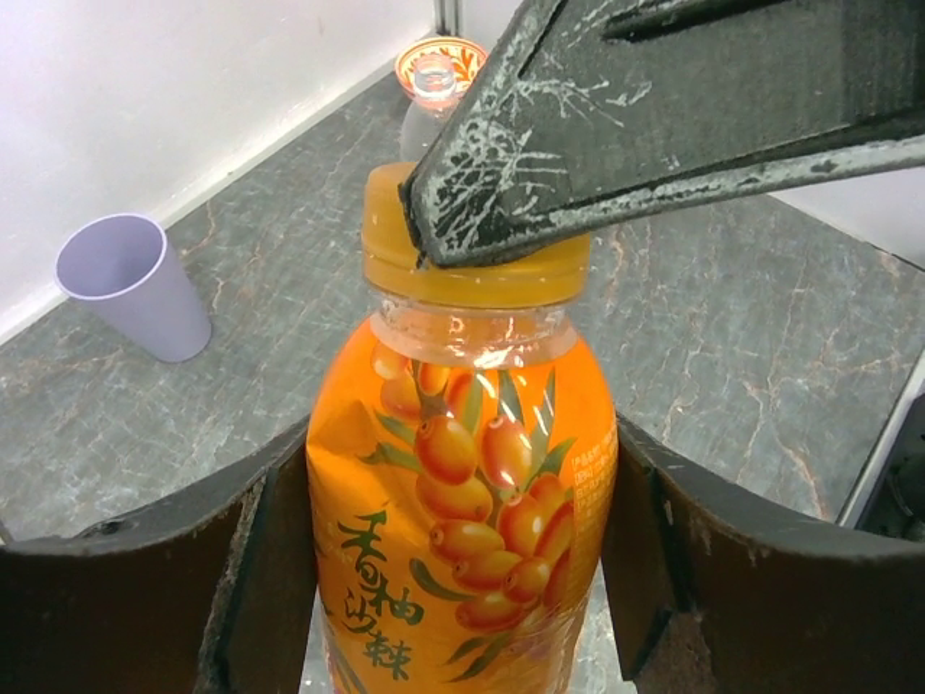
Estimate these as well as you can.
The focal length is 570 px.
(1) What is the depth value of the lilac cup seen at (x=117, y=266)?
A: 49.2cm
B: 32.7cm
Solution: A
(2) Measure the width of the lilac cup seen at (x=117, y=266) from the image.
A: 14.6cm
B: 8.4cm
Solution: B
